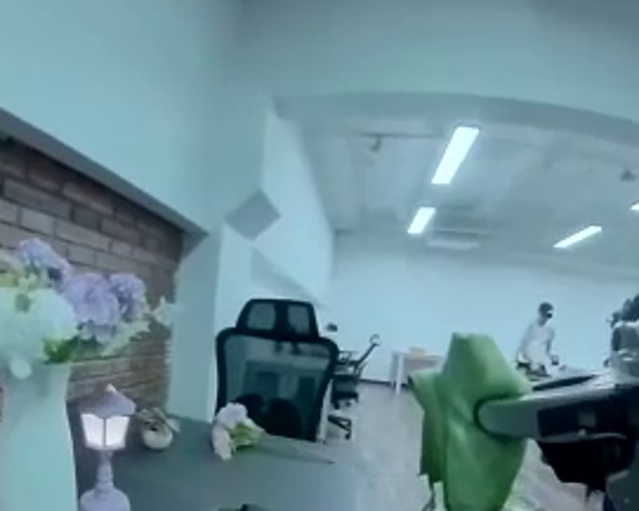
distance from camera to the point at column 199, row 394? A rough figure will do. The camera is 1.38 m from the point at column 199, row 394.
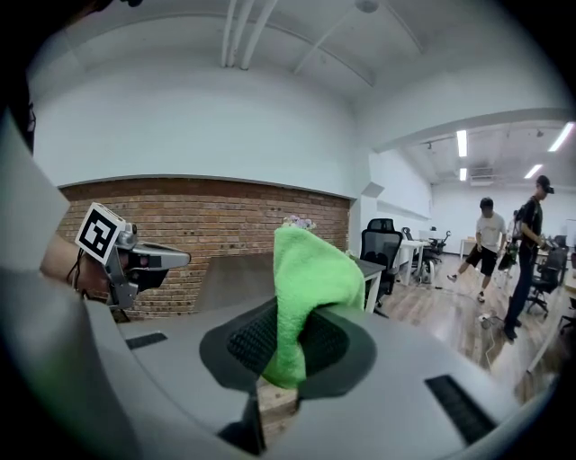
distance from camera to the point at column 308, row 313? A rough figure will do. The camera is 0.08 m from the point at column 308, row 313.
